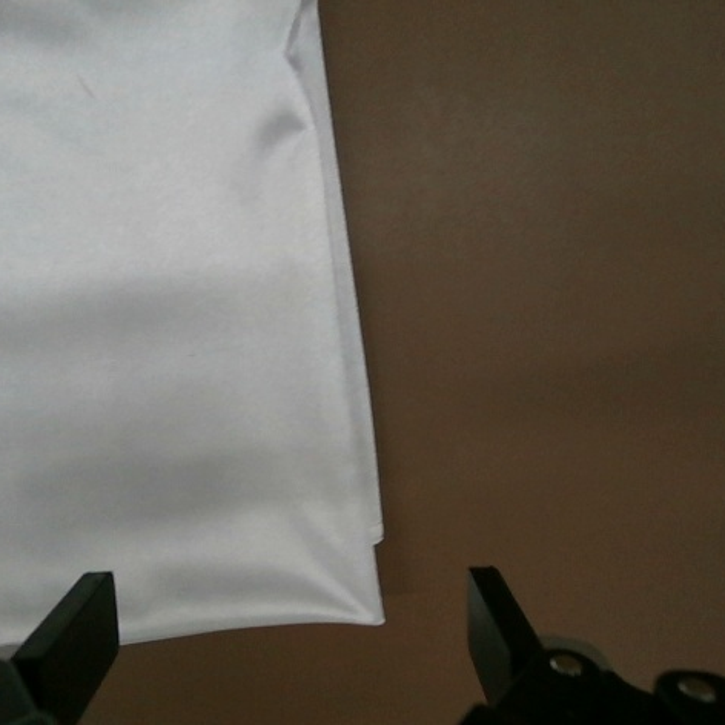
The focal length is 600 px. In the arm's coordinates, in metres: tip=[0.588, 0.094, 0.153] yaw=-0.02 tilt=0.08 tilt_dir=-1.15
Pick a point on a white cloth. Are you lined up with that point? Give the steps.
White cloth: at (102, 352)
Spot straight below the gripper: (298, 419)
Offset right in the picture ≈ -0.098 m
Offset up in the picture ≈ 0.036 m
Picture right, in the arm's axes = (cos(yaw), sin(yaw)) = (cos(-0.02), sin(-0.02)) = (1.000, -0.020)
Picture up, in the arm's axes = (-sin(yaw), cos(yaw)) = (0.020, 1.000)
Move = offset right · picture right + offset up · picture up = -0.098 · (1.000, -0.020) + 0.036 · (0.020, 1.000) = (-0.097, 0.038) m
Goal = tip + move = (0.588, 0.094) + (-0.097, 0.038) = (0.491, 0.132) m
Distance to move = √((-0.097)² + 0.038²) = 0.104 m
Lined up (within 0.02 m)? 0.104 ≥ 0.02, so no
